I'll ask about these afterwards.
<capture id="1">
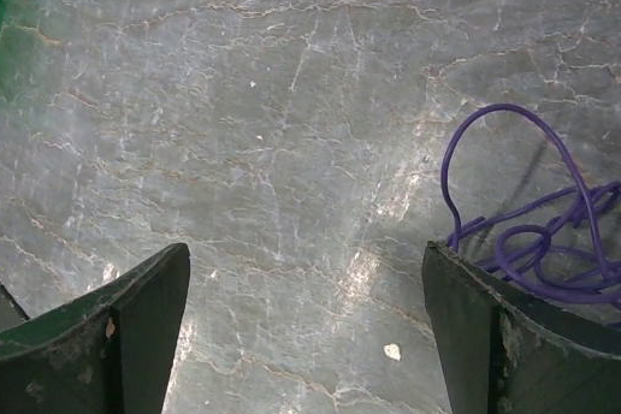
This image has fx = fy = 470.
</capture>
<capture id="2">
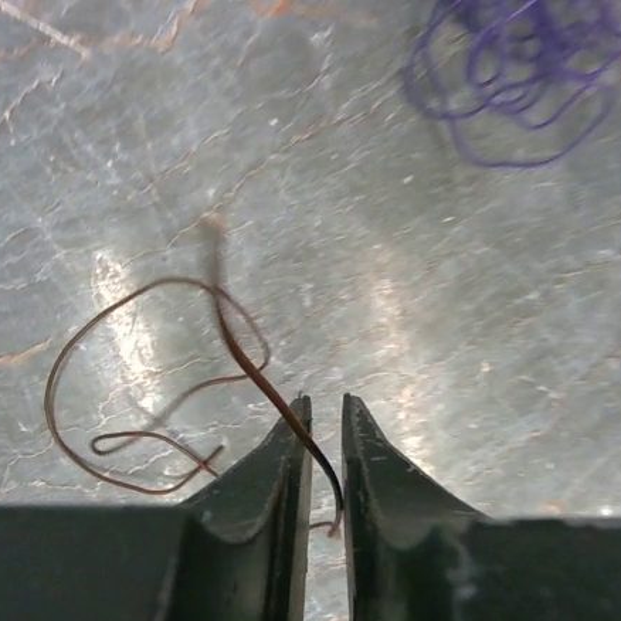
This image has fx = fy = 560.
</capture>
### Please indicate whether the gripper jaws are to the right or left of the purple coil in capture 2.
Left.

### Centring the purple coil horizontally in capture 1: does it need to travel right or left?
Left.

